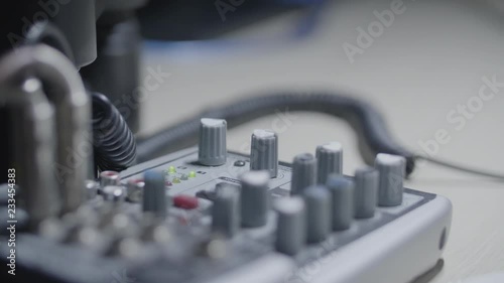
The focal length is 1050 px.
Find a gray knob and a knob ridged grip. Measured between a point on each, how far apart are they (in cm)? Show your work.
Gray knob: at (254, 198), depth ~ 32.5 cm
Knob ridged grip: at (290, 225), depth ~ 31.2 cm
Offset across the image ~ 1.3 cm
Depth offset = 32.5 - 31.2 = 1.3 cm
Total distance = sqrt(offset across the image**2 + depth offset**2) = sqrt(1.3**2 + 1.3**2) = 1.8 cm
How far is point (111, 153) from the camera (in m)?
0.39
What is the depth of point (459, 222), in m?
0.41
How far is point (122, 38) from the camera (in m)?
0.46
